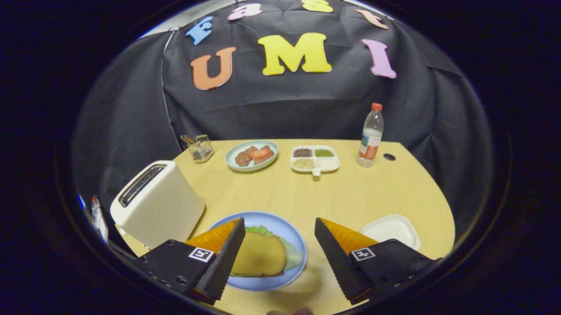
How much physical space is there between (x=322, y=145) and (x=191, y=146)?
1.834ft

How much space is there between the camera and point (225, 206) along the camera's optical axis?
0.322 metres

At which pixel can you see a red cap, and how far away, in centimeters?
(377,107), 30.6 centimeters

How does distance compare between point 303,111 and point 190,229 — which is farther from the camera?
point 303,111

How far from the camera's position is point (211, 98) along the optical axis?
2.221 feet

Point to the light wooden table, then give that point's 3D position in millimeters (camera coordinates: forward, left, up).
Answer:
(350,192), at (333, -173, -96)

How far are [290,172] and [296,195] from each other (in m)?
0.109

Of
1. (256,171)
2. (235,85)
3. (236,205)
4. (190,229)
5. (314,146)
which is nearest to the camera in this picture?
(190,229)

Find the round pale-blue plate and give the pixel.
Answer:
(287, 269)

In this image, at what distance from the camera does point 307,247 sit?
21.1 cm

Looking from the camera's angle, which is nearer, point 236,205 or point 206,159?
point 236,205

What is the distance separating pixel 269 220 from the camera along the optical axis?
0.847ft

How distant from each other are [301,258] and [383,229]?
0.603 feet

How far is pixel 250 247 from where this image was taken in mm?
191

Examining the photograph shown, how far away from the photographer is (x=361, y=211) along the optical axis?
0.891 feet

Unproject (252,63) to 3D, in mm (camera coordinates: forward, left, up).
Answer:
(559, 172, 590)

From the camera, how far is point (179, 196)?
22.3 cm

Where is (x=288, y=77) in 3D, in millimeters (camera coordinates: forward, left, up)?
(592, -18, 476)

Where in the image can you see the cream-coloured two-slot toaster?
(155, 203)

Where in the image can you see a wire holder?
(199, 147)

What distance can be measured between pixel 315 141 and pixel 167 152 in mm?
991

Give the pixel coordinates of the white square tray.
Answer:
[392,229]

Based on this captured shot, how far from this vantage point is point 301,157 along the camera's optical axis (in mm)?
483
